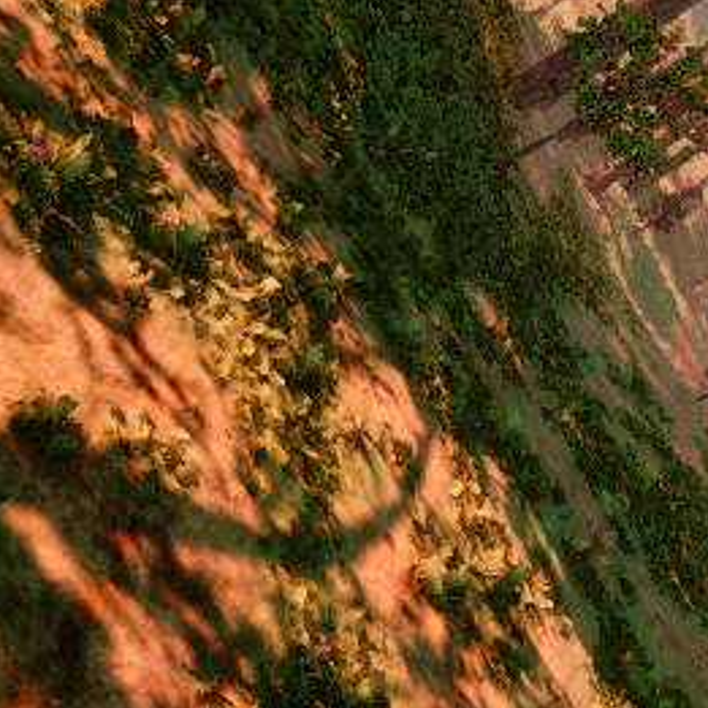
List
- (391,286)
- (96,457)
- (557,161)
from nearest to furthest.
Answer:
(96,457)
(391,286)
(557,161)

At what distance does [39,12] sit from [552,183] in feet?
79.2

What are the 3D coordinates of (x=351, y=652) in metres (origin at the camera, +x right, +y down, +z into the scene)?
(-0.06, 2.46, 7.19)

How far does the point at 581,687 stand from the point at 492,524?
227 centimetres

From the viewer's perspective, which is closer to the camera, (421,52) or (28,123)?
(28,123)

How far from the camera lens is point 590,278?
29.2 metres

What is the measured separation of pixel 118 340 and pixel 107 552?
6.26ft

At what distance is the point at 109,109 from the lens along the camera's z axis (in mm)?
8544

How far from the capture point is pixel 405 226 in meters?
15.9

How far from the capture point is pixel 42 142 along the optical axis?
22.4 feet

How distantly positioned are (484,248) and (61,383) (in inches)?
603

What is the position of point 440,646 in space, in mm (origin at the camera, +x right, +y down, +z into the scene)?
(784, 2838, 8553)

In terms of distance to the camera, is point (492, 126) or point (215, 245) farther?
point (492, 126)

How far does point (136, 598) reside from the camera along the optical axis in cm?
551

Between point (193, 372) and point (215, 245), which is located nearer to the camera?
point (193, 372)

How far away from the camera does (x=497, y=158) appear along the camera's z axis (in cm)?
2473

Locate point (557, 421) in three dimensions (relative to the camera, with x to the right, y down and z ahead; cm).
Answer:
(365, 127, 1679)

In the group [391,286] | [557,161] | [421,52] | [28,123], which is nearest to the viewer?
[28,123]

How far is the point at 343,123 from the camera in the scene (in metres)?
15.5

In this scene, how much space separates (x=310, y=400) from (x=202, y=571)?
2933 millimetres

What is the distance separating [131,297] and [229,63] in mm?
6318

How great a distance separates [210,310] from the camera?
26.9 ft

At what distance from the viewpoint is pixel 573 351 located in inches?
881
